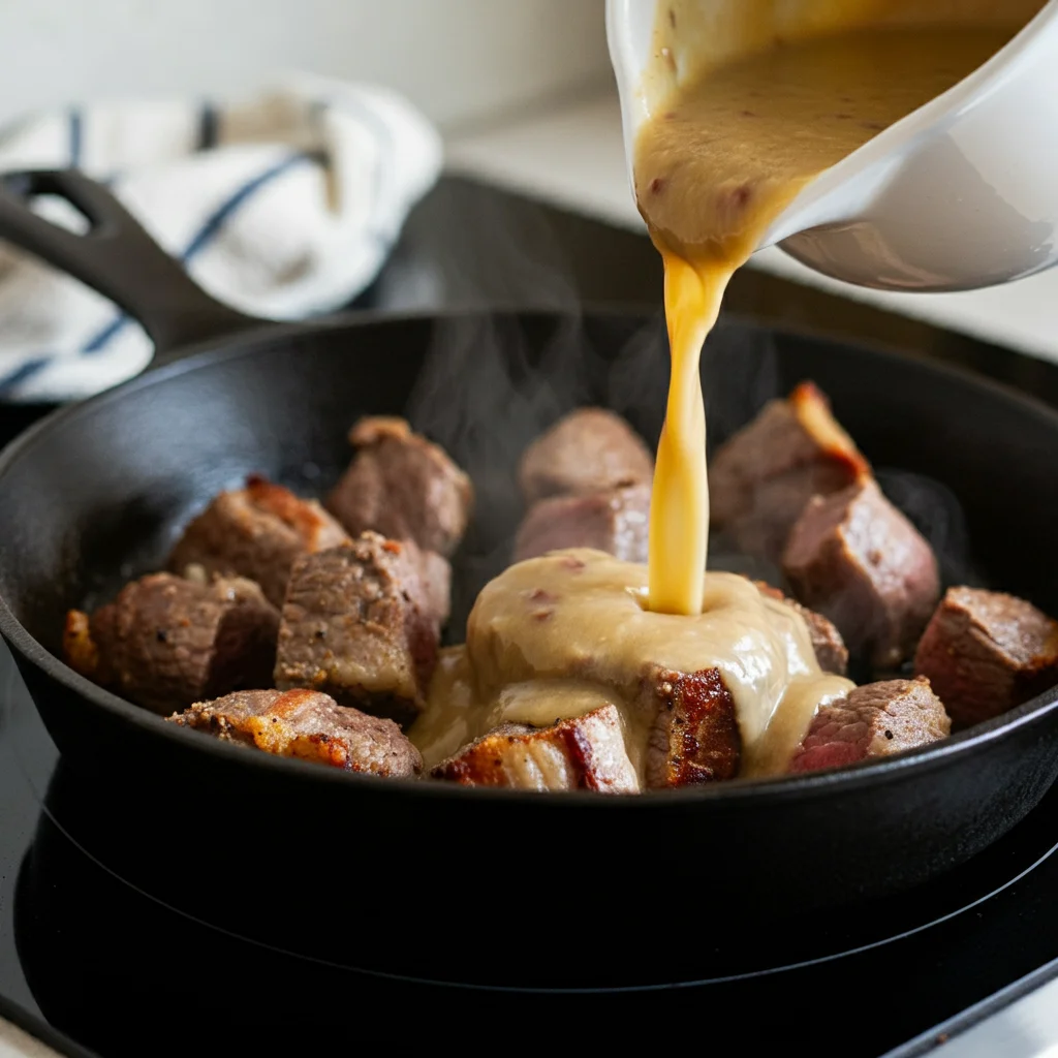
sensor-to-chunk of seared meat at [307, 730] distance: 508 millimeters
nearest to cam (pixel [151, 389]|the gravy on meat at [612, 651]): the gravy on meat at [612, 651]
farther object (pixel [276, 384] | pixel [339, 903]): pixel [276, 384]
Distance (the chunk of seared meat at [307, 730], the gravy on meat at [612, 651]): 71 millimeters
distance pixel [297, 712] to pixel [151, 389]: 176 millimeters
